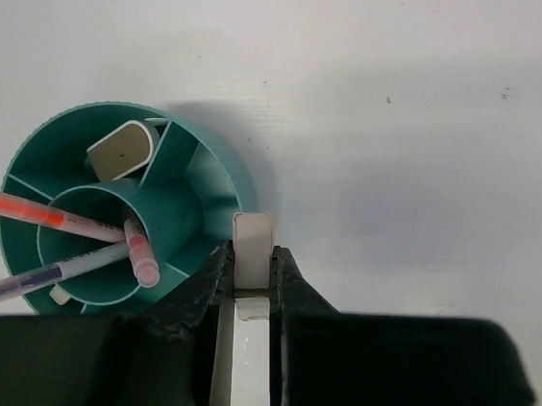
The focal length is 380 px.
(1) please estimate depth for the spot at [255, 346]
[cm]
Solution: 31.5cm.
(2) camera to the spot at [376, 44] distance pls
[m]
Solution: 0.275m.
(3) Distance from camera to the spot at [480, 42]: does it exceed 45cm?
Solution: Nope.
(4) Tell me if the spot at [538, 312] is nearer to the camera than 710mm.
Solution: Yep.
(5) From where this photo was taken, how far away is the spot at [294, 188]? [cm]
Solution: 29.5cm.
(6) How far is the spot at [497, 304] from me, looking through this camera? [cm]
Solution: 29.0cm.
